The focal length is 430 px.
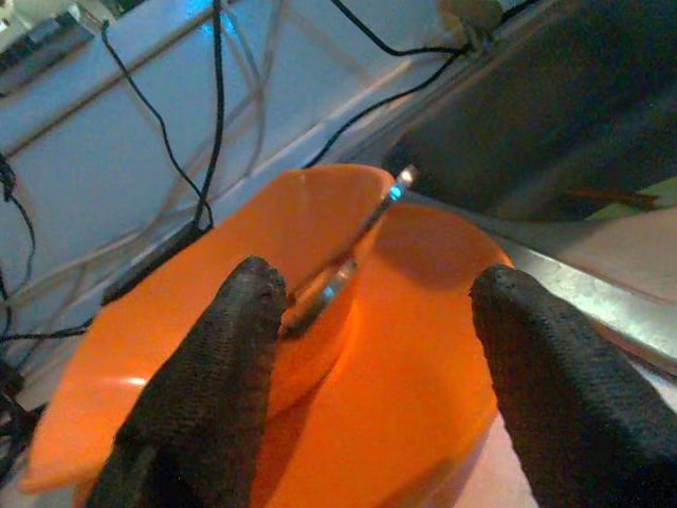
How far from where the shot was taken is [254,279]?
3.60 inches

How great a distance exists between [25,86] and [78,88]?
0.146ft

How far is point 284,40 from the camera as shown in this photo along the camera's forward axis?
46.8 cm

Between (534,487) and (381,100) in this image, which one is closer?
(534,487)

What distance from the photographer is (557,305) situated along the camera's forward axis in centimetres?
7.7

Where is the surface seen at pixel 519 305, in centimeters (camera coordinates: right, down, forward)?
(3.3, 0.9, 7.8)

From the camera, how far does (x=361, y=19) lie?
484 millimetres

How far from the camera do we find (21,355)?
497 millimetres

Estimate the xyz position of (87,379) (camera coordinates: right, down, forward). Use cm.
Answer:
(-13.8, 6.7, 23.6)

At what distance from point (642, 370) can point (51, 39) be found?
1.643ft

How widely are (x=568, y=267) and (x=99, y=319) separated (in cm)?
26.6

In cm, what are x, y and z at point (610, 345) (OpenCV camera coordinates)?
(4.3, 1.4, 6.7)

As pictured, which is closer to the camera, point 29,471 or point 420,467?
point 420,467

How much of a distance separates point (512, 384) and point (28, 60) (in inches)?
19.36

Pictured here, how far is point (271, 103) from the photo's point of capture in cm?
49.3

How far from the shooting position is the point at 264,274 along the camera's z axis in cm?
9.6

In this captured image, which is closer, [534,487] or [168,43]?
[534,487]

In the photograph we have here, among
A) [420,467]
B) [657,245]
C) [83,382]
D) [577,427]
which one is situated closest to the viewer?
[577,427]

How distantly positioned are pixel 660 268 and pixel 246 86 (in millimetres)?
432

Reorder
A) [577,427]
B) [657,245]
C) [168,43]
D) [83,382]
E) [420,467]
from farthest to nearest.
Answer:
[168,43] > [83,382] > [657,245] > [420,467] > [577,427]

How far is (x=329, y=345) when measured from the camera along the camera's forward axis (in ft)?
0.607

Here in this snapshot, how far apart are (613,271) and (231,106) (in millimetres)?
422

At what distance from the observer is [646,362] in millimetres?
133
